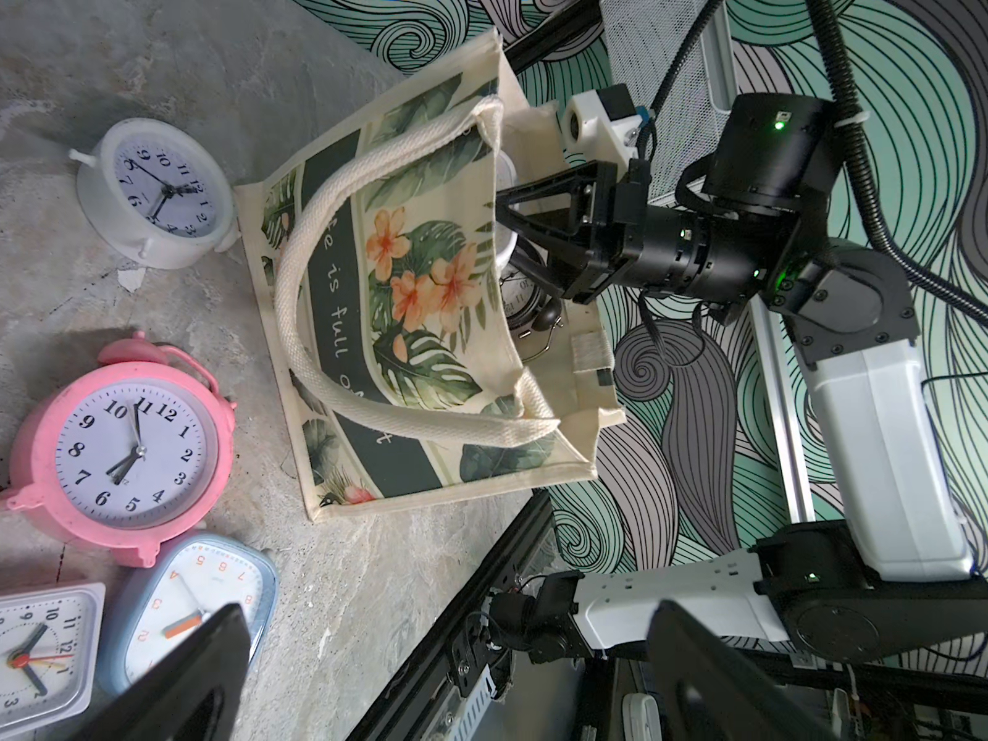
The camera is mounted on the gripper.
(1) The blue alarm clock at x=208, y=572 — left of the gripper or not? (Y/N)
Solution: Y.
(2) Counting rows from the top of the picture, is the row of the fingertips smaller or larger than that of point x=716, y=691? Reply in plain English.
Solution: The row number is smaller for the fingertips.
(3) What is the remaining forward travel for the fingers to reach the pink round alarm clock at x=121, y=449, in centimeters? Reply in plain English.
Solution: To be level with the pink round alarm clock at x=121, y=449, the gripper must still advance 14.8 centimeters.
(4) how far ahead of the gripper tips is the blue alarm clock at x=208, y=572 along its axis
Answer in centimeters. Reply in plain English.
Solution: The blue alarm clock at x=208, y=572 lies ahead of the gripper tips, along the gripper axis, by 13.5 centimeters.
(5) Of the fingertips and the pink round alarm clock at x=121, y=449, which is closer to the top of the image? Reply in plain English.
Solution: The pink round alarm clock at x=121, y=449 is nearer the top of the image than the fingertips.
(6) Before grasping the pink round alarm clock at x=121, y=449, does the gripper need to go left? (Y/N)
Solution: Y.
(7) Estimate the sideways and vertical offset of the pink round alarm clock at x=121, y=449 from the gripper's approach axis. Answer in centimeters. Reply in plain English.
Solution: To line the gripper up with the pink round alarm clock at x=121, y=449 in its own frame, it should move 20.2 centimeters left and 6.4 centimeters down.
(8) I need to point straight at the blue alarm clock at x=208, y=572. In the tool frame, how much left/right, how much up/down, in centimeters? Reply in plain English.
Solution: To center the blue alarm clock at x=208, y=572 on the tool axis, the gripper moves 16.4 centimeters left and 15.0 centimeters down.
